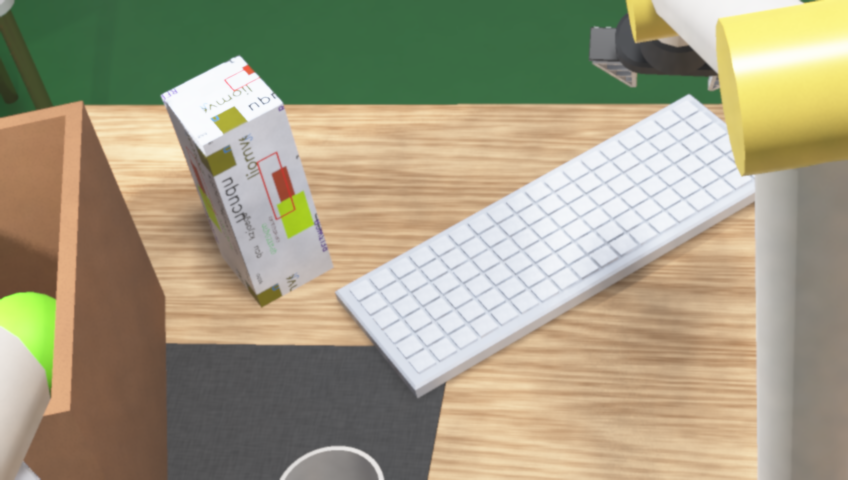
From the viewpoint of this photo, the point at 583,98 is 2.82 m away.
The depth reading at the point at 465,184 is 1.43 m.
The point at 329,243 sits 1.41 m from the camera.
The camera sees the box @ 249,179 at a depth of 1.28 m.
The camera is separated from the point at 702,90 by 2.78 m.
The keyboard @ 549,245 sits 1.34 m from the camera.
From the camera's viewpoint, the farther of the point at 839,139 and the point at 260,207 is the point at 260,207.
